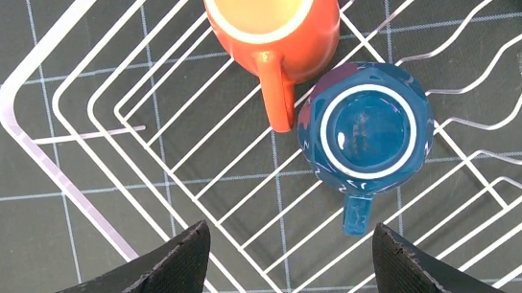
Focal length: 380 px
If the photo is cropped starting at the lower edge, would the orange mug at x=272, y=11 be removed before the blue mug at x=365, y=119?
no
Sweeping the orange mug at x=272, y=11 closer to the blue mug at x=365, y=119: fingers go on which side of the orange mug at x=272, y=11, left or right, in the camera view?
left
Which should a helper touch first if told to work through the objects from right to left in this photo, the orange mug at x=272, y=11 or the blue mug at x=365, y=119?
the blue mug
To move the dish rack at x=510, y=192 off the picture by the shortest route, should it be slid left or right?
right
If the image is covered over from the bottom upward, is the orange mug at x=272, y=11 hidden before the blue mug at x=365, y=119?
no
